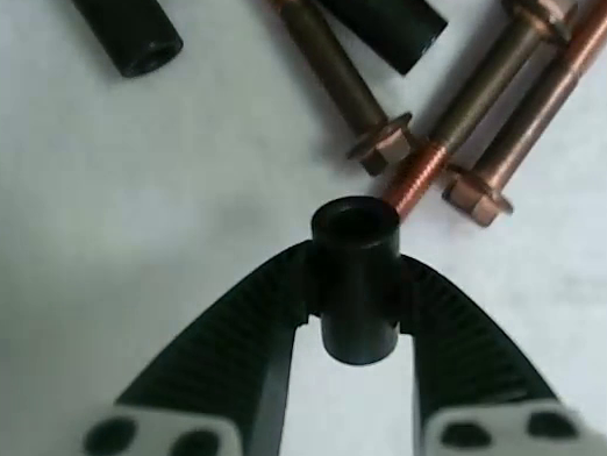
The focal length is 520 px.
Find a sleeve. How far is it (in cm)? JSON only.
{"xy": [357, 311], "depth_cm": 11.9}
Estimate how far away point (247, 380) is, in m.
0.087
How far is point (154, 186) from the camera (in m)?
0.146
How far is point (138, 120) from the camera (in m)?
0.144
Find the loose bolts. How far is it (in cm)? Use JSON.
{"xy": [325, 43], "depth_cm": 13.6}
